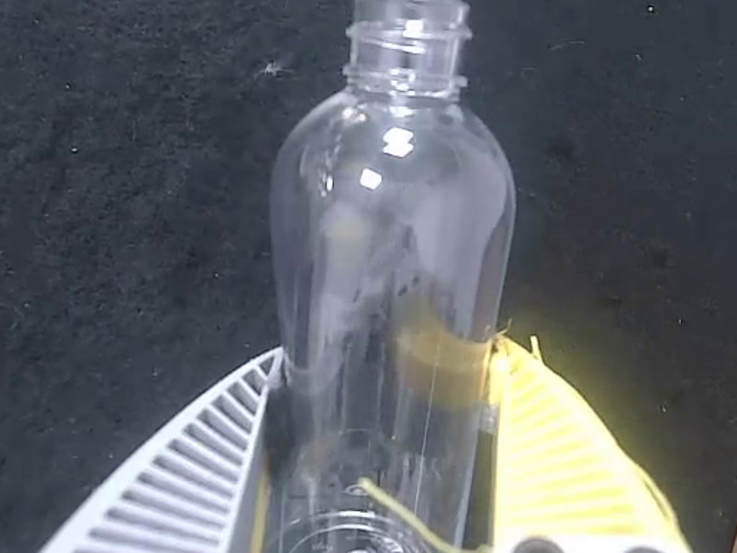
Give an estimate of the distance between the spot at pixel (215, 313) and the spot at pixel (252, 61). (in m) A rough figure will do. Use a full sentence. The 3D distance between the spot at pixel (215, 313) and the spot at pixel (252, 61) comes to 0.11 meters.
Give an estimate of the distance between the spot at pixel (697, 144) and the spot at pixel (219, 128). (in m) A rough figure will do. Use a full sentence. The 3D distance between the spot at pixel (697, 144) and the spot at pixel (219, 128) comes to 0.20 meters.
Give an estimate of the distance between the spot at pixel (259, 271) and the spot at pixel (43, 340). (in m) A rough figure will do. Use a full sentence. The 3D distance between the spot at pixel (259, 271) and the spot at pixel (43, 340) comes to 0.06 meters.
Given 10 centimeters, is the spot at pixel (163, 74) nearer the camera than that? No
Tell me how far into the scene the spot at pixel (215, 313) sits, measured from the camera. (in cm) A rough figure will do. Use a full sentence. Along the camera's viewing axis, the spot at pixel (215, 313) is 20 centimeters out.
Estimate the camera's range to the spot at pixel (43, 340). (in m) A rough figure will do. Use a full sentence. The distance between the lens and the spot at pixel (43, 340) is 0.18 meters.
